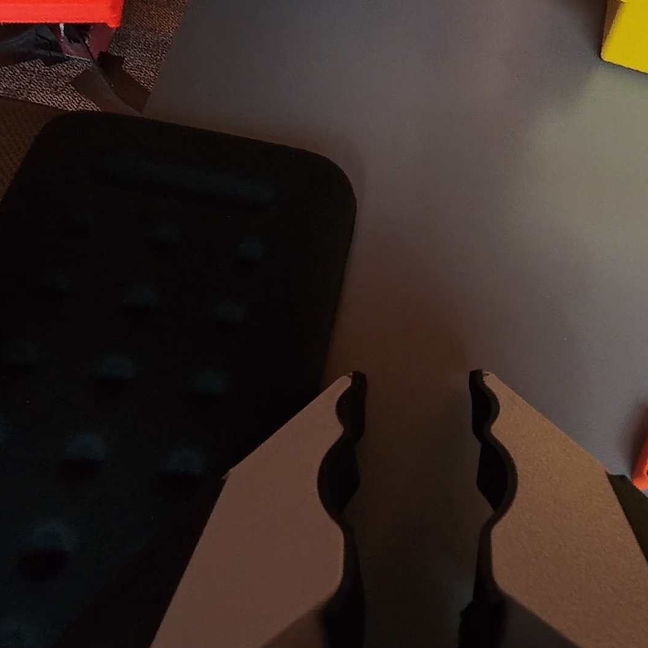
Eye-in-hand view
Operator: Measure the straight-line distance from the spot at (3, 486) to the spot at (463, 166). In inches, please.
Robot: 7.0 in
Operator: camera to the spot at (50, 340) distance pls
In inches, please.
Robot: 5.8 in
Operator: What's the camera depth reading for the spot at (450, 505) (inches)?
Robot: 5.3 in
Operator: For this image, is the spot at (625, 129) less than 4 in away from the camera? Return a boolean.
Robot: false
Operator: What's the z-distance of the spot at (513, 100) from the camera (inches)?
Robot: 8.4 in
